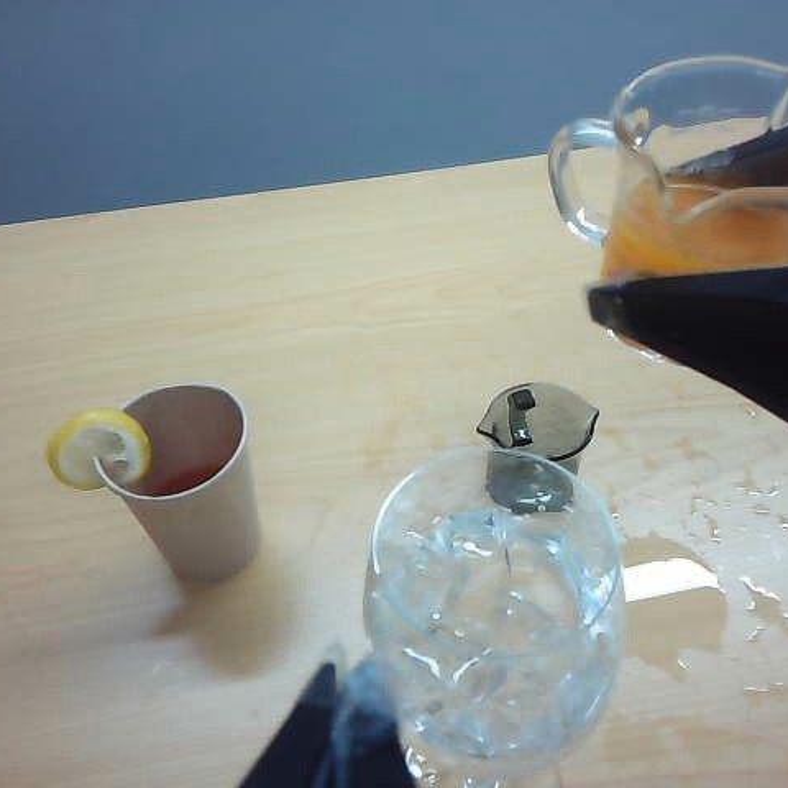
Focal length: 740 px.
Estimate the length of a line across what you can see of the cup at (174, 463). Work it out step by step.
True size: about 10.7 cm
Endpoints: (166, 385), (187, 578)
Size in the image = sqrt((187 - 166)^2 + (578 - 385)^2) = 194 px
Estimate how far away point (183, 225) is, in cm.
67.8
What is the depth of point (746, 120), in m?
0.20
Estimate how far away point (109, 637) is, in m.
0.40
